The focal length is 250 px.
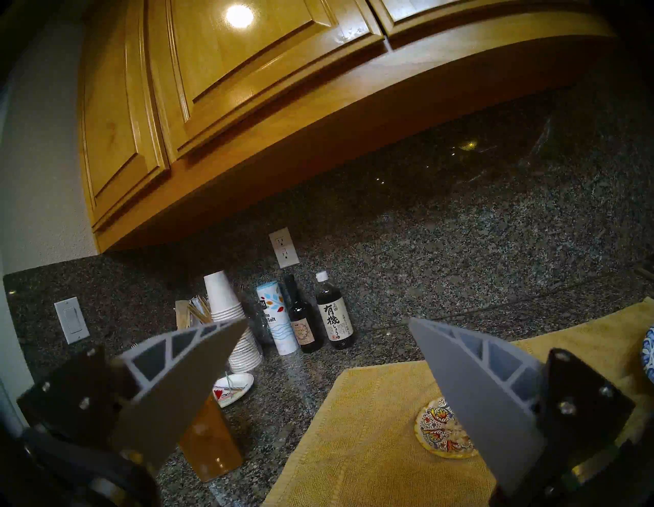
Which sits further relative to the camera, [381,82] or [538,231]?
[538,231]

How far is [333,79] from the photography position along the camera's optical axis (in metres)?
0.340

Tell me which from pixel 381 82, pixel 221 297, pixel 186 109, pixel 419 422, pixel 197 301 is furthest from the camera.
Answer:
pixel 197 301

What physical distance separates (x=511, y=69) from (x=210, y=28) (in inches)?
20.81

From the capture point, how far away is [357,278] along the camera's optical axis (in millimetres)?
674

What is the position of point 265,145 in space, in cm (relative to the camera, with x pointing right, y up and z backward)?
(-10.0, 18.0, -39.7)

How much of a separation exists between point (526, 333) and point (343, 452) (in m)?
0.393

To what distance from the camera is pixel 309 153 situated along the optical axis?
19.14 inches

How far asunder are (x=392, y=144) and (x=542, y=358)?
1.737ft

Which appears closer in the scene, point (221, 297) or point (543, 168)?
point (543, 168)

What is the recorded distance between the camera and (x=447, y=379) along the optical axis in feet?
0.265

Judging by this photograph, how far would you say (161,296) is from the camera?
2.590 feet

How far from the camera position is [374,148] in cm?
58.7

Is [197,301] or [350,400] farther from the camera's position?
[197,301]

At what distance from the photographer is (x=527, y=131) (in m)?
0.474

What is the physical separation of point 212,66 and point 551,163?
72.0 cm

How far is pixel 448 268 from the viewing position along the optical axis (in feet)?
1.935

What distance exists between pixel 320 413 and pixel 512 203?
1.940 feet

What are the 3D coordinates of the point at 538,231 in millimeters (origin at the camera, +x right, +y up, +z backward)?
(484, 53, -504)

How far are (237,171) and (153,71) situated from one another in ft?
1.048

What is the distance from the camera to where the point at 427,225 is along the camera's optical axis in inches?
23.23

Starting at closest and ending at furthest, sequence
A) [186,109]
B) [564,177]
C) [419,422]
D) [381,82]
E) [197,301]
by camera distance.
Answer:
[419,422], [381,82], [186,109], [564,177], [197,301]

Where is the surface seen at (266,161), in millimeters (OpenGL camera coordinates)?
(-112, 175, -454)
